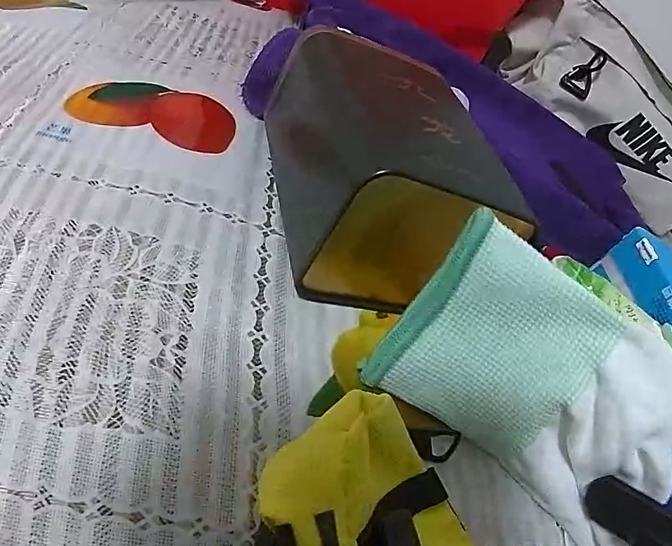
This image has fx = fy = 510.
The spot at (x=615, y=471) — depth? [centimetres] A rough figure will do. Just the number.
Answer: 14
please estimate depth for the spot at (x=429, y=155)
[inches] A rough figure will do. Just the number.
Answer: 7
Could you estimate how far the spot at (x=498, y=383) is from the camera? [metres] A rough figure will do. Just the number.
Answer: 0.15
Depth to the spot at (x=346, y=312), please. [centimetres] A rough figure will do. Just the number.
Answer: 19
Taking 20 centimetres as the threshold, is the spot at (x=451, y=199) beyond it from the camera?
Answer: No
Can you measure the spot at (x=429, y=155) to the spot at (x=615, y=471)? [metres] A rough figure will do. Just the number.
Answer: 0.12
